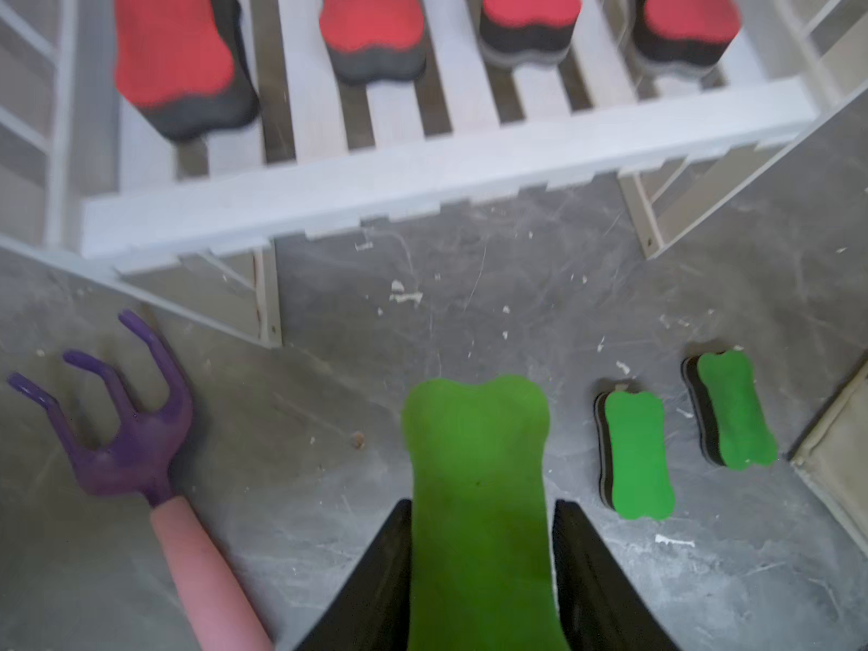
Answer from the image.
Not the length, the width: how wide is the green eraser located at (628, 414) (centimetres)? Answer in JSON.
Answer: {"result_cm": 4.0}
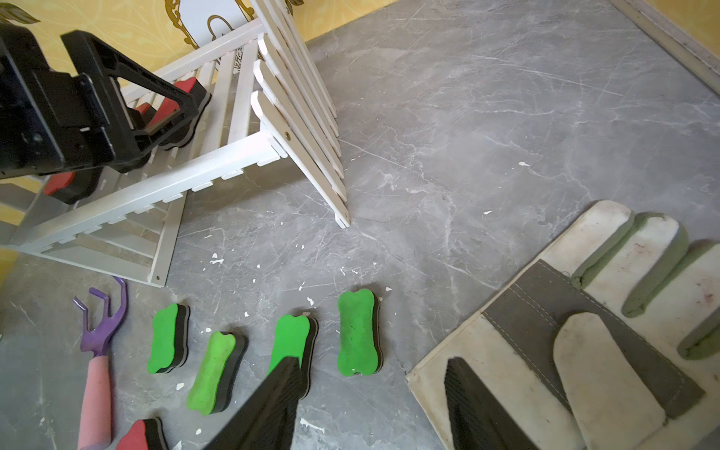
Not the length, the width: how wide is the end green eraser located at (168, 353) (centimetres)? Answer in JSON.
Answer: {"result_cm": 4.2}
